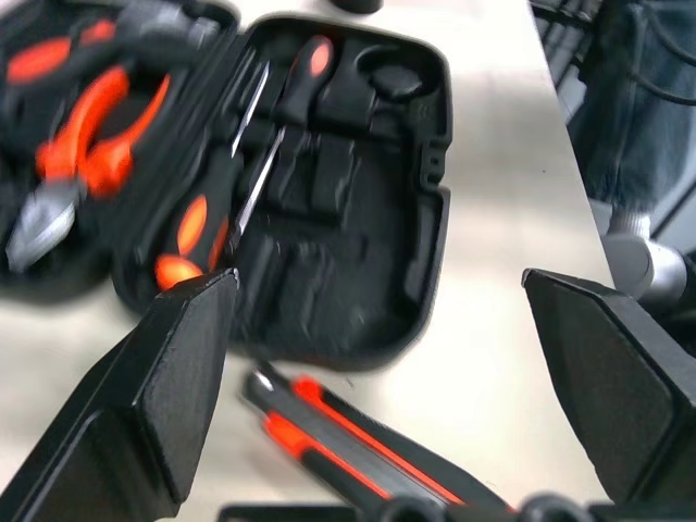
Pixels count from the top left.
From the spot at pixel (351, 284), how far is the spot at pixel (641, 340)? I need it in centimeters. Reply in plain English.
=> The spot at pixel (641, 340) lies at a distance from the spot at pixel (351, 284) of about 14.3 centimeters.
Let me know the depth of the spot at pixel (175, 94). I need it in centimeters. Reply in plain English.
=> The range from the camera to the spot at pixel (175, 94) is 23.6 centimeters.
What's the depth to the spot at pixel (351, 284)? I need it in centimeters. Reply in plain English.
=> From the viewpoint of this photo, the spot at pixel (351, 284) is 20.3 centimeters away.
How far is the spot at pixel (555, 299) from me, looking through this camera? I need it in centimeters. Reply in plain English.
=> Measured from the camera, the spot at pixel (555, 299) is 9.1 centimeters away.
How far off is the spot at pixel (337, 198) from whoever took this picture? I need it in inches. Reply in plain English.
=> Measured from the camera, the spot at pixel (337, 198) is 8.8 inches away.
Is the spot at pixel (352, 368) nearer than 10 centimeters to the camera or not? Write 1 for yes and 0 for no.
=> 0
